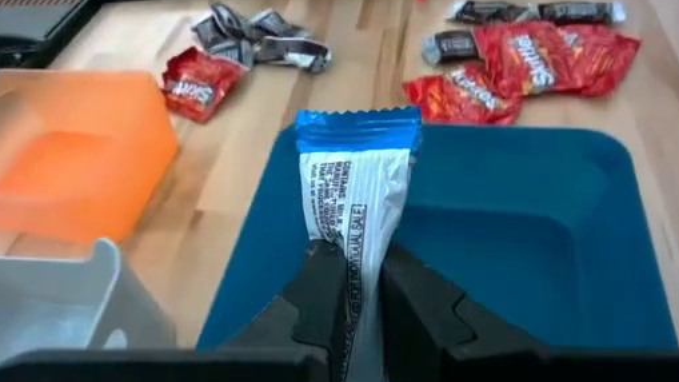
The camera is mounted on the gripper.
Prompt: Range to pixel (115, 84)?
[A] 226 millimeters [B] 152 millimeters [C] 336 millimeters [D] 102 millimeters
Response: C

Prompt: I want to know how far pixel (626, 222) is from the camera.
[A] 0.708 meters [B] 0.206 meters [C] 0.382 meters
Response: B

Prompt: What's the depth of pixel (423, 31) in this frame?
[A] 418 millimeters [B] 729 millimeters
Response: A

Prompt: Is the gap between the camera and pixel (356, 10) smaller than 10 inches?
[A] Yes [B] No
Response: B

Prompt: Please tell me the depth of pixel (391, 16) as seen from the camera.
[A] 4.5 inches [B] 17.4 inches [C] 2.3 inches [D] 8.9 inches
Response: B

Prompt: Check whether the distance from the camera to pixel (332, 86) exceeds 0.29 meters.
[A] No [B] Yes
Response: B

